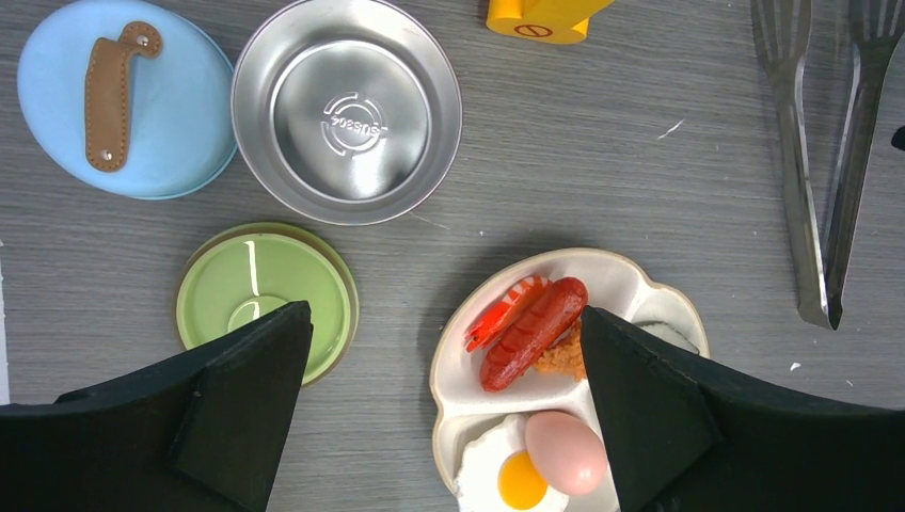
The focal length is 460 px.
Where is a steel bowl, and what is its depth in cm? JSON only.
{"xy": [347, 98], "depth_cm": 28.4}
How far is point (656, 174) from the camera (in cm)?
34.0
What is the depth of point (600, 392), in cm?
12.9
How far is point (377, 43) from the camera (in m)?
0.275
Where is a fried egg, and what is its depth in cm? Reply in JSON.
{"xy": [501, 485], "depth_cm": 31.9}
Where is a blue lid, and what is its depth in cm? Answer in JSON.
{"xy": [174, 127], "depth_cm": 25.4}
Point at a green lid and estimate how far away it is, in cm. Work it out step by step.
Location: (255, 271)
Edges: (187, 270), (357, 323)
Apparent size = √((357 − 187)² + (323 − 270)²) = 178 px
Actual size ≈ 10.8 cm
Distance from the camera = focal length × actual size / apparent size = 460 × 10.8 / 178 = 27.9 cm
